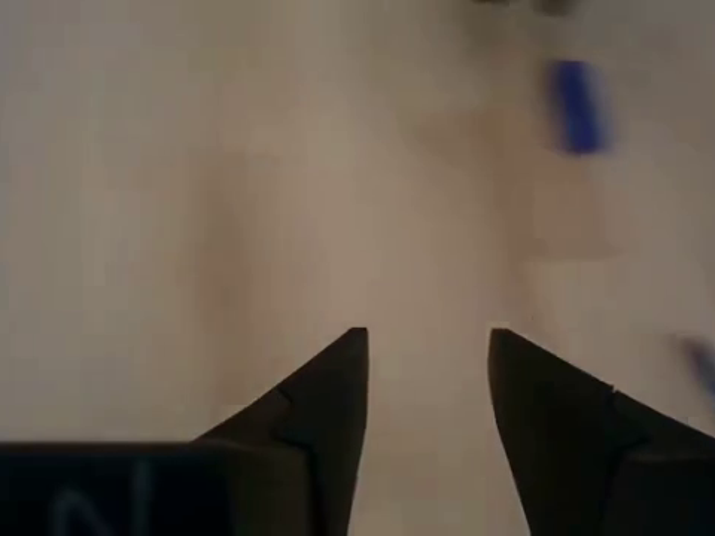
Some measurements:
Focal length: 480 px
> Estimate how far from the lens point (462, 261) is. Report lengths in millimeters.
209 millimetres
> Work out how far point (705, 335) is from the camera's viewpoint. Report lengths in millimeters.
214 millimetres
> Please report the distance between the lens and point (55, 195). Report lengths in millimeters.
196 millimetres
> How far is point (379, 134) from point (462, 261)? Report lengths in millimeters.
69 millimetres
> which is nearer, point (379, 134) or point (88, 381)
Point (88, 381)
